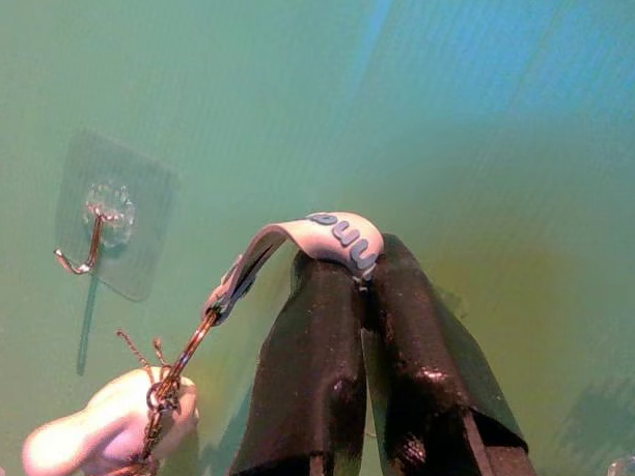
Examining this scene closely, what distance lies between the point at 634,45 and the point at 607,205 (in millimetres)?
38

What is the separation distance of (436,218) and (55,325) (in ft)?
0.552

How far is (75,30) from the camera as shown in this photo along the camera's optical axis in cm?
15.4

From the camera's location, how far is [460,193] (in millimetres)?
114

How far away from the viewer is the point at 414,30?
11.1 cm

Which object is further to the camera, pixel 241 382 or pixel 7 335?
pixel 7 335

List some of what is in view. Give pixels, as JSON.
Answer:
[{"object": "clear hook", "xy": [97, 232]}]

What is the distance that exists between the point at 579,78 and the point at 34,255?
208 mm

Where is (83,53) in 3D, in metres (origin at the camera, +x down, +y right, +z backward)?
(-0.068, -0.086, -0.154)

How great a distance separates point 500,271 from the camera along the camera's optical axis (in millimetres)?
114

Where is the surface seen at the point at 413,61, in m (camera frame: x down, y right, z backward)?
(-0.047, 0.026, -0.112)

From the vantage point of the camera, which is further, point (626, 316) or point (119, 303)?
point (119, 303)

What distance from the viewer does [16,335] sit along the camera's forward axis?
0.647 ft

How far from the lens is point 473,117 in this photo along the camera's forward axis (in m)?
0.110

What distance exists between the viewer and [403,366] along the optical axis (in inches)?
2.48

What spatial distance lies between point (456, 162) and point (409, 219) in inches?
0.78

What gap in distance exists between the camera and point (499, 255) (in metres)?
0.113
